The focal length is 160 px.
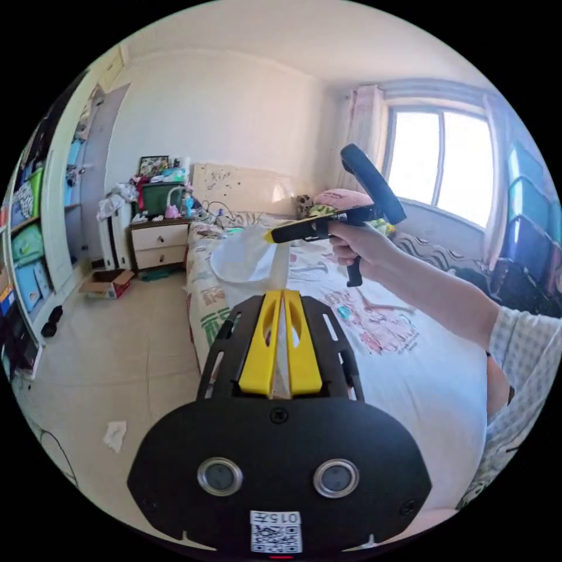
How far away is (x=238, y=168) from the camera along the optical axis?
1.774 metres

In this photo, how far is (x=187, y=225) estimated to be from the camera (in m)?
1.331

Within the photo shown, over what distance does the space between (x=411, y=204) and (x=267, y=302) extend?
7.808 feet

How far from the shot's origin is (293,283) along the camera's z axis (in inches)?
20.40

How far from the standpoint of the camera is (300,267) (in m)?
0.636

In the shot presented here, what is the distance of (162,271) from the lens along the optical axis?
4.505 ft

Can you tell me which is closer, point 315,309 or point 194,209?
point 315,309

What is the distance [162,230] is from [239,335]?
5.496ft

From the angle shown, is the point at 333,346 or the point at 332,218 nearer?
the point at 333,346

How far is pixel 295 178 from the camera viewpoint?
224.8 centimetres

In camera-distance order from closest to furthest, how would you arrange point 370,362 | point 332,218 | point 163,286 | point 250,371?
1. point 250,371
2. point 332,218
3. point 370,362
4. point 163,286

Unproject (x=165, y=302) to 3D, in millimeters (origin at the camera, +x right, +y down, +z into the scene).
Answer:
(-955, 138, 1107)

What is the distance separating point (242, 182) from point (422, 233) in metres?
2.358

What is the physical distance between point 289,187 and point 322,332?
2679 millimetres

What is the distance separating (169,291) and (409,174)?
3225mm

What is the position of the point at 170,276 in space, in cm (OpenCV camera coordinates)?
(-116.6, -10.0, 143.1)

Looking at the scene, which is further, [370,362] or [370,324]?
[370,324]

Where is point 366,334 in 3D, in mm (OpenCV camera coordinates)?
(189, 112, 340)

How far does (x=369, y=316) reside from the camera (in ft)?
1.322

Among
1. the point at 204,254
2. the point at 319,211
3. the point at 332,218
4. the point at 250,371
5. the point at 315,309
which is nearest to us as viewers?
the point at 250,371

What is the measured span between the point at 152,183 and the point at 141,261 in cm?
79.2

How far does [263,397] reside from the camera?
58 millimetres

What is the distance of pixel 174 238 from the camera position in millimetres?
1312
